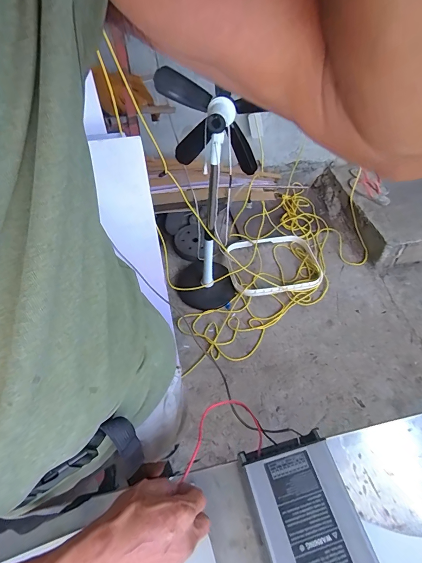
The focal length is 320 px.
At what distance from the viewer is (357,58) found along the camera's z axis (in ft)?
0.461

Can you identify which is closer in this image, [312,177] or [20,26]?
[20,26]

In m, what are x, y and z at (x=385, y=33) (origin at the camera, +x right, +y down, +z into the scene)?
(0.066, -0.094, 0.122)

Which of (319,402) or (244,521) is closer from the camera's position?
(244,521)

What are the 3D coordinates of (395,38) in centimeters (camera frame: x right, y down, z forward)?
(6.8, -9.0, 12.0)

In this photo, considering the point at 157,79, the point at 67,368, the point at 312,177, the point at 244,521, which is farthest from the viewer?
the point at 312,177

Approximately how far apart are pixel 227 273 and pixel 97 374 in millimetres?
1318

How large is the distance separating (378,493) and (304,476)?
0.116 meters

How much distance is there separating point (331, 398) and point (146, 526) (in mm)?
1089

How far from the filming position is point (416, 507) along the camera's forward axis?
0.407 metres

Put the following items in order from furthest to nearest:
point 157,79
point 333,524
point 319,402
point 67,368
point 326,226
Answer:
point 326,226 → point 319,402 → point 157,79 → point 333,524 → point 67,368

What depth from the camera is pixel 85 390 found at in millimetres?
263

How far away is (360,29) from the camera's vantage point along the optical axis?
0.130 m

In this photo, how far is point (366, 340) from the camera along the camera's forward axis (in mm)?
1379

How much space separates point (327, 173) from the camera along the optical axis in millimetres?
1840

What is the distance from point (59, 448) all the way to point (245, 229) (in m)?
1.583

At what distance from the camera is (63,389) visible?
245mm

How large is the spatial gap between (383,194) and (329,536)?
1712 mm

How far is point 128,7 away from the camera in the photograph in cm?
16.6

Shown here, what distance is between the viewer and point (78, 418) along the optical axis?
26.1cm

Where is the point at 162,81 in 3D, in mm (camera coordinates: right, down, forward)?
(-139, -582, 935)

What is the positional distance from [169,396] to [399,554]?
336mm

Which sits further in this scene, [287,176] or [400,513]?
[287,176]
